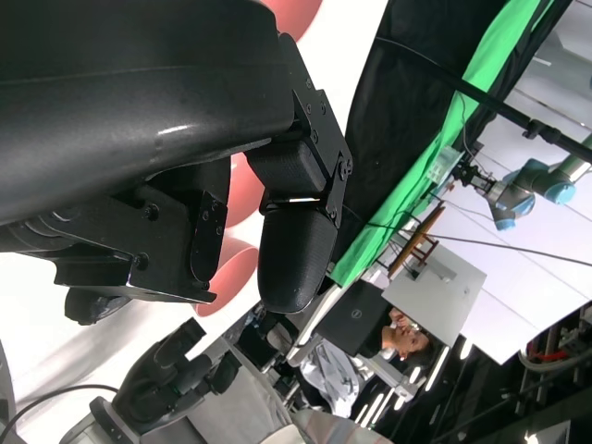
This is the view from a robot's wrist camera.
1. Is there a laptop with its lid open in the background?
Yes, an open dark laptop is in the background.
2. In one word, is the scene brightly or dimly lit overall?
Brightly
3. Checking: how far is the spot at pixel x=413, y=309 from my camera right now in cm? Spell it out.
One hundred fifty centimetres
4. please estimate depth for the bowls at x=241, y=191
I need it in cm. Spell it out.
Forty centimetres
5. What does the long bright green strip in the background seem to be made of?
It seems to be made of fabric.
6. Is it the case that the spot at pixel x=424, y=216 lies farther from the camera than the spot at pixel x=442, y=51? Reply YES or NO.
YES
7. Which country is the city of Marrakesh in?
Marrakesh is in Morocco.
